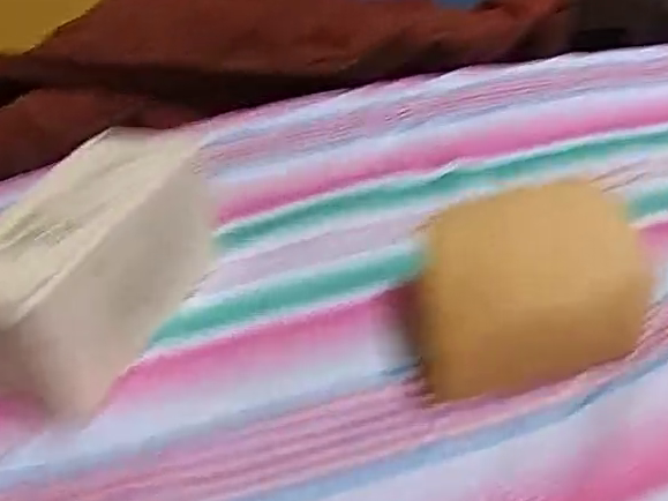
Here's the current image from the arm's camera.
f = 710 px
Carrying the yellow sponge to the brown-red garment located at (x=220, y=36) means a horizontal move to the left in the frame.
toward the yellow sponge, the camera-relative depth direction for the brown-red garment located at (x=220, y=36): closer
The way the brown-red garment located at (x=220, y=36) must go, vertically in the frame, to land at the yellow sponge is down.
